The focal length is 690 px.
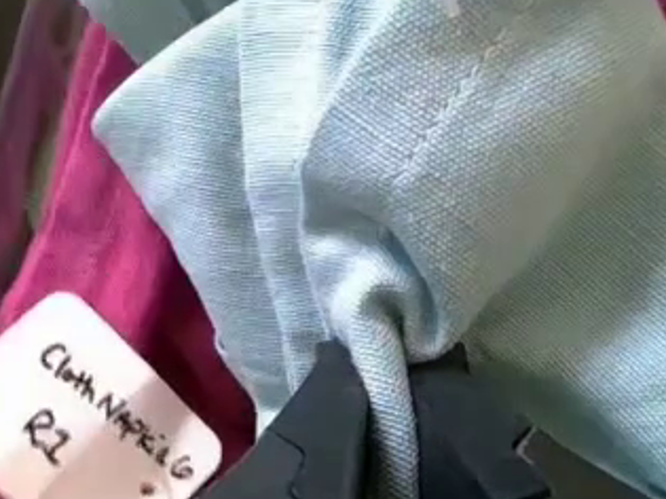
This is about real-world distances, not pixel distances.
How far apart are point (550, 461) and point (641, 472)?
0.182ft

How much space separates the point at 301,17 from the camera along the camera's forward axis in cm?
10.7

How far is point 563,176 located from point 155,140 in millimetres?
68

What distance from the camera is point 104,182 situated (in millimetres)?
144

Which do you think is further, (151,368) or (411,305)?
(151,368)

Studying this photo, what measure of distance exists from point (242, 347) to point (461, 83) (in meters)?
0.059

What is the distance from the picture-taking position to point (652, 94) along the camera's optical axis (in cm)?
10.4

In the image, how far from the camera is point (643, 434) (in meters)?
0.109

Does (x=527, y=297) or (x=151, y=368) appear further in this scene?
(x=151, y=368)

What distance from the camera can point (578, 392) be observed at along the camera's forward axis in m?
0.111

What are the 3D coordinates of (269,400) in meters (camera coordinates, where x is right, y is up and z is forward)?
(-0.011, -0.027, 0.121)

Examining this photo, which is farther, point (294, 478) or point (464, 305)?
point (464, 305)

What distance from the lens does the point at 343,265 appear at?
0.323 feet

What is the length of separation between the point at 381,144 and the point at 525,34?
0.025 metres

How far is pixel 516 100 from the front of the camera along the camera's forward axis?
9.5 cm

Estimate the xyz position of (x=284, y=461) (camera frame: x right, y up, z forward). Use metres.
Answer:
(-0.005, -0.021, 0.066)

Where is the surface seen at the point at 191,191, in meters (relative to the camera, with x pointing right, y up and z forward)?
(-0.025, 0.010, 0.119)

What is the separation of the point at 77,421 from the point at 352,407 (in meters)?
0.078

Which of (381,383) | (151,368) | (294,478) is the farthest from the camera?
(151,368)

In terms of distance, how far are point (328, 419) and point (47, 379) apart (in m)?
0.082

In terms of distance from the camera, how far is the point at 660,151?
10.6 cm

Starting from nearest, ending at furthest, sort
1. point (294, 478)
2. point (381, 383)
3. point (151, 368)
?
point (294, 478) < point (381, 383) < point (151, 368)

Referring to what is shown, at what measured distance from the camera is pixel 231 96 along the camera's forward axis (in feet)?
0.378
